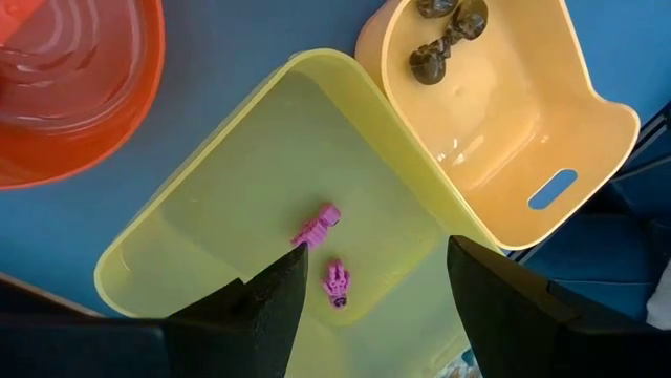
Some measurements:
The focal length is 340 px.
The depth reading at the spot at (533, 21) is 181 mm.
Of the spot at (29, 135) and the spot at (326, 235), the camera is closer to the spot at (29, 135).
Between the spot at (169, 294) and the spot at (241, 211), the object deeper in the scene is the spot at (241, 211).
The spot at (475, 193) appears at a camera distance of 233 mm.
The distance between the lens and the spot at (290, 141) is 189 mm.
